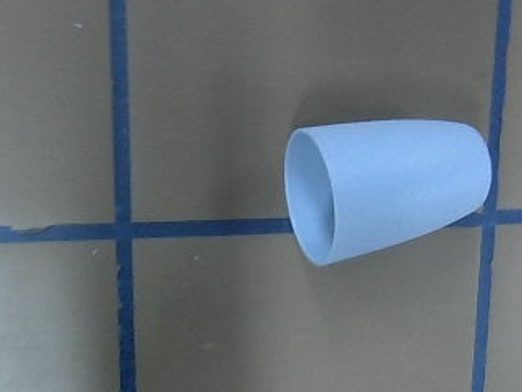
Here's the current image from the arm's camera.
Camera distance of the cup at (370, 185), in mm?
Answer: Estimated at 400 millimeters.
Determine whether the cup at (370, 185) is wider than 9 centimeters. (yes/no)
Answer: no
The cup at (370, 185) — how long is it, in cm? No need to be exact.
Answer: Looks like 12 centimeters.
